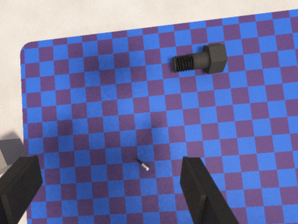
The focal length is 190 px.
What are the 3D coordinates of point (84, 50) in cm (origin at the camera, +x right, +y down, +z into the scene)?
(-7.0, -6.7, 20.0)

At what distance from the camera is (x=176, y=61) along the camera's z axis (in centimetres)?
18.2

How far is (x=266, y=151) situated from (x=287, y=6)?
0.486 ft

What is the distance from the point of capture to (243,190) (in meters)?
0.191

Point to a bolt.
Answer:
(143,164)

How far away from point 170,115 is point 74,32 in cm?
13.7

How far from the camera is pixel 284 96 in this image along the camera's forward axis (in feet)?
0.652

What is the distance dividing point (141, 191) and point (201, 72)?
0.446 ft

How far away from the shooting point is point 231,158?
0.193 m

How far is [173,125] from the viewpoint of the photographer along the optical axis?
195 mm

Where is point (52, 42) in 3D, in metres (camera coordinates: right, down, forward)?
(-0.106, -0.077, 0.200)

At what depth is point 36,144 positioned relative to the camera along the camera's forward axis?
0.191 meters

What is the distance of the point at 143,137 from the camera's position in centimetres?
19.3

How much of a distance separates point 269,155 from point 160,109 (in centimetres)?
11.3

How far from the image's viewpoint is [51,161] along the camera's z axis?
0.190 metres
